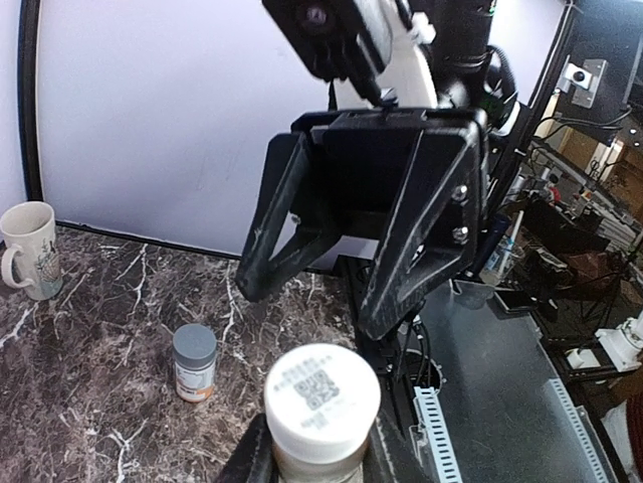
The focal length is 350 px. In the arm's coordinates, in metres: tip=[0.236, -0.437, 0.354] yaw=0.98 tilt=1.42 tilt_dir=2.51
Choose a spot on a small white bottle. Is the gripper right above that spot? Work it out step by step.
Small white bottle: pixel (323, 396)
Spot straight below the gripper: (321, 426)
Gap right in the image ~ -0.009 m
Gap up in the image ~ -0.008 m, ignoring height (the point only appears above the landing spot because of the viewpoint)
Image right, in the arm's axes = (cos(yaw), sin(yaw)) = (cos(0.98), sin(0.98)) = (0.557, 0.830)
Image up, in the arm's axes = (-sin(yaw), cos(yaw)) = (-0.830, 0.557)
Move = gap right * image right + gap up * image up = -0.009 * (0.557, 0.830) + (-0.008) * (-0.830, 0.557) = (0.002, -0.012) m
Goal = tip + move = (0.236, -0.437) + (0.002, -0.012) = (0.238, -0.449) m
Distance to move = sqrt(0.002**2 + (-0.012)**2) = 0.012 m
Lined up (within 0.02 m)? 0.012 < 0.02, so yes
